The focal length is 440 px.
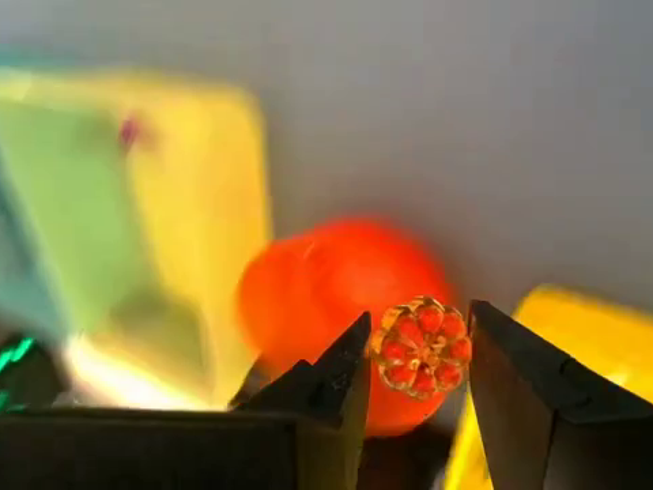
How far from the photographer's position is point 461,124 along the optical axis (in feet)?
0.600

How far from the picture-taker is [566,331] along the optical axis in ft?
0.552

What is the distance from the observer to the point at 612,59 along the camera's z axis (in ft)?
0.480

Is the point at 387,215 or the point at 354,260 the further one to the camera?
the point at 387,215

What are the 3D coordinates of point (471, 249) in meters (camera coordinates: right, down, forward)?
(0.070, 0.002, 0.208)

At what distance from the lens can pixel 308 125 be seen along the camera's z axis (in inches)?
8.66

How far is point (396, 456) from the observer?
0.266m

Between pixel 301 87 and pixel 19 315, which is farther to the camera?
pixel 19 315

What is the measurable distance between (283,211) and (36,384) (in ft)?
10.530

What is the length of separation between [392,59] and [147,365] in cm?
24.8

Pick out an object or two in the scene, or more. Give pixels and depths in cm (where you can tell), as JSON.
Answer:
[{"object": "small round orange bumpy trinket", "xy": [423, 349], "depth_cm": 10.1}, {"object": "red round plastic bin", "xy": [331, 293]}]

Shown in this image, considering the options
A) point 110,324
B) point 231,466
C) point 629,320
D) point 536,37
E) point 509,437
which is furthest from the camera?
point 110,324

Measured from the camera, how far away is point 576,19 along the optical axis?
5.77 inches

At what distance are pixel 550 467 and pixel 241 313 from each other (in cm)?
19.7

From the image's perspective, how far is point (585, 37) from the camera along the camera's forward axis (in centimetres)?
14.7

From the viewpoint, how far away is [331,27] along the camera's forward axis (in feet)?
0.628

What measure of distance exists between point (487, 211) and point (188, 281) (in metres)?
0.216

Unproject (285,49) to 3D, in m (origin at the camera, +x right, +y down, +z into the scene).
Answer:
(-0.019, -0.091, 0.207)
